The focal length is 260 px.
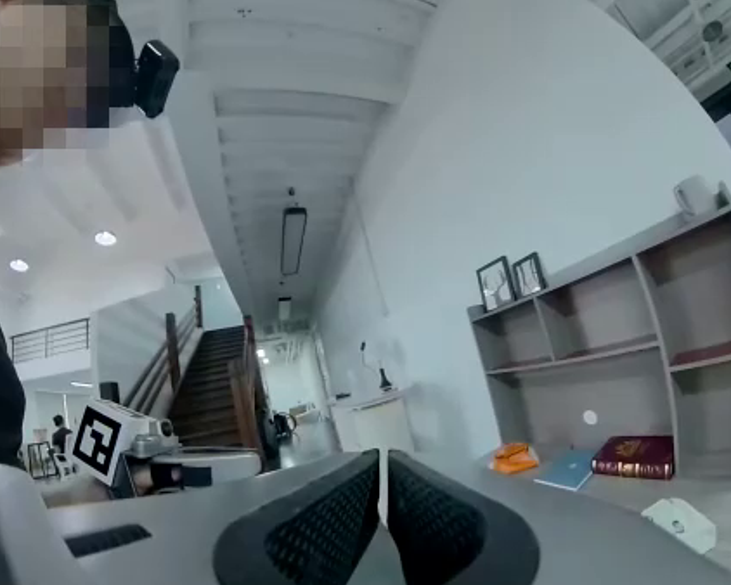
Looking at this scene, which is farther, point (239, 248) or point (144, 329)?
point (144, 329)

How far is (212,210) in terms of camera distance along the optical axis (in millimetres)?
2084

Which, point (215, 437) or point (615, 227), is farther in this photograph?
point (215, 437)

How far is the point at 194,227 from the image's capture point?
3.914 metres

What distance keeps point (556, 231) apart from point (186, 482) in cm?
102.8

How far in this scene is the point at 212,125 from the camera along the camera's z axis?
56.27 inches

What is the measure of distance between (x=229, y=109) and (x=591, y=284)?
6.993 feet

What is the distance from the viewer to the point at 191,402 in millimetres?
3295

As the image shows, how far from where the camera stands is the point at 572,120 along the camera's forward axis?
1.997ft

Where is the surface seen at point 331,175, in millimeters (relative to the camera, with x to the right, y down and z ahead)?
(-311, -1059, 2314)

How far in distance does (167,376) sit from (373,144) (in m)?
4.215

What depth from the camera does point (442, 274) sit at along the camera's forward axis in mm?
1332

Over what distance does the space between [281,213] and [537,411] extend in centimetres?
267.7

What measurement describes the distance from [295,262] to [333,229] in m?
0.590

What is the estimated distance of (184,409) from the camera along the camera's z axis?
10.356ft

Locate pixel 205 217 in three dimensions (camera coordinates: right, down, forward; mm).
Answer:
(-1383, -676, 2102)

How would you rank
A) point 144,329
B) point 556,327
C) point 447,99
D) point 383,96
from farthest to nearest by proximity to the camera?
point 144,329, point 383,96, point 447,99, point 556,327

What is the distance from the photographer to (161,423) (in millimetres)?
230

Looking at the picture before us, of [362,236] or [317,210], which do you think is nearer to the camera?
[362,236]

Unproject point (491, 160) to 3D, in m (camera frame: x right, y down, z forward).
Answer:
(0.492, -0.548, 0.949)

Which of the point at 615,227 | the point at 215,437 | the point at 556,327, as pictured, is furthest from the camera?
the point at 215,437

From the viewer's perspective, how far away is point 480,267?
1.072m

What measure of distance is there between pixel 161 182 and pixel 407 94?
328.6 cm
